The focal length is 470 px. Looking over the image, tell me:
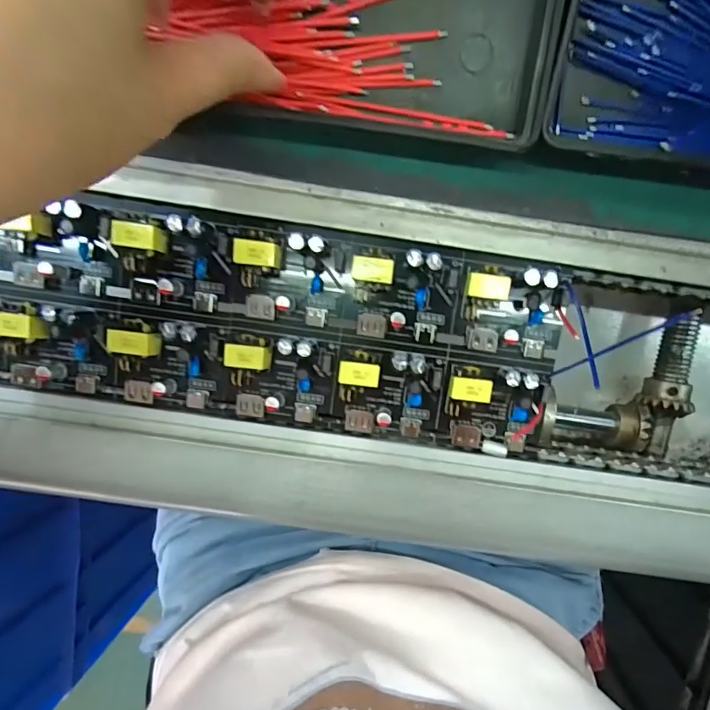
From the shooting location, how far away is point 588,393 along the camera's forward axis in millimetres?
319

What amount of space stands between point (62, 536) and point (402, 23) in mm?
768

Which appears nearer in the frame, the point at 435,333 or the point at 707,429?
the point at 435,333

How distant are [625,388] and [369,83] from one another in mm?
258

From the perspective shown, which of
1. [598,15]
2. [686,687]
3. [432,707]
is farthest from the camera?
[686,687]

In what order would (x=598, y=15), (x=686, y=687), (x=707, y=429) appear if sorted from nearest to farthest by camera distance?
(x=598, y=15), (x=707, y=429), (x=686, y=687)

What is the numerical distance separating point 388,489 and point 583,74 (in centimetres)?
19.3

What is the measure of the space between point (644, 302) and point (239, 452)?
10.28 inches

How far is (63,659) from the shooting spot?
73.6 centimetres

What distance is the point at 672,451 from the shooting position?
0.317 meters

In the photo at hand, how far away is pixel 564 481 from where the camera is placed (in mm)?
217

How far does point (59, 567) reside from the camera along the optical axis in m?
0.695

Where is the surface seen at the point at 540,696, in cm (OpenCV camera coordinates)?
(9.5, 17.6, 22.1)

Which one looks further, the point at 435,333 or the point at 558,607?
the point at 558,607

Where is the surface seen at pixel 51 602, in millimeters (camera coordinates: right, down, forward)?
(-434, 359, 691)

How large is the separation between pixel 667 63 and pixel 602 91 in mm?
24

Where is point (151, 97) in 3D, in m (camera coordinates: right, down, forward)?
(-0.054, -0.068, 0.138)

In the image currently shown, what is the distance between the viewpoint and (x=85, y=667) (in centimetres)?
78.9

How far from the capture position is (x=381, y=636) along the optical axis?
0.245 meters

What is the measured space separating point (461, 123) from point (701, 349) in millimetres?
245

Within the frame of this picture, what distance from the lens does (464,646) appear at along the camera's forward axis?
241 mm

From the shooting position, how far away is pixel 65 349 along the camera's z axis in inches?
9.42

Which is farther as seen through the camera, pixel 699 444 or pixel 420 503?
pixel 699 444
